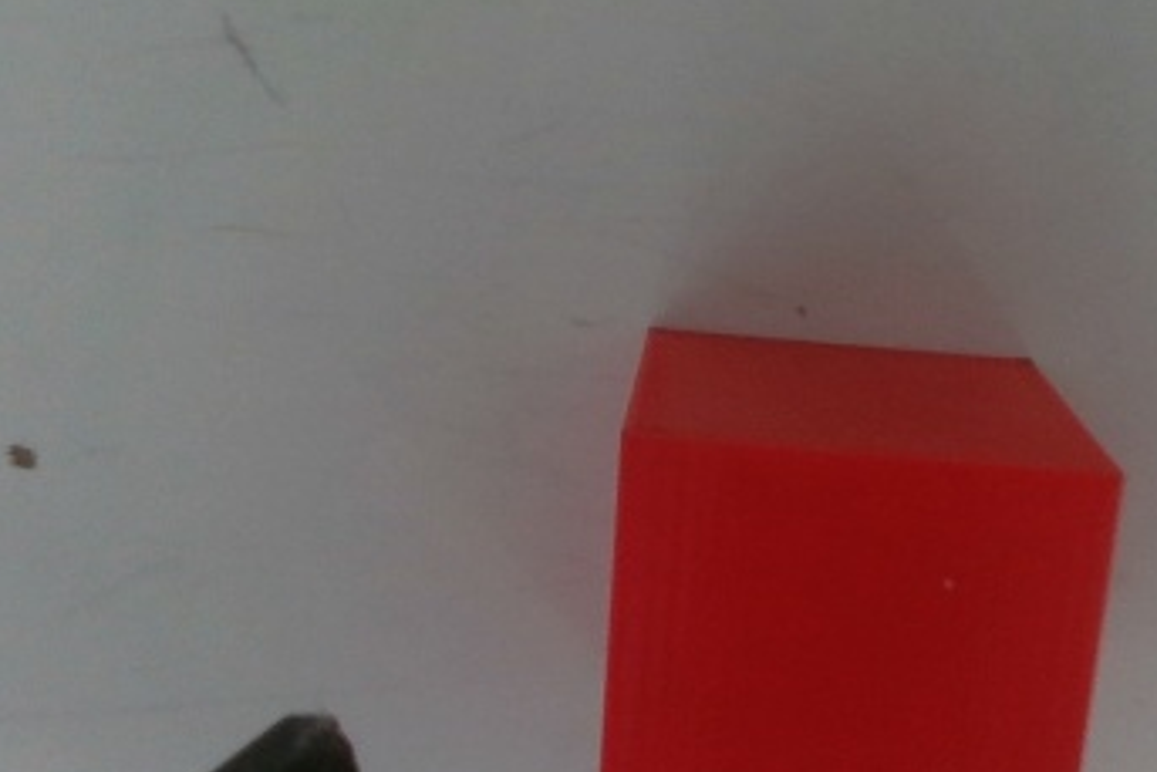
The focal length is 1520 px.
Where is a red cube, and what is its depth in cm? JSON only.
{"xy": [858, 621], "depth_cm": 14.7}
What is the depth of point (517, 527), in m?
0.197
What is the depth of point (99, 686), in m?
0.201
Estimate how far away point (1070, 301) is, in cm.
19.2
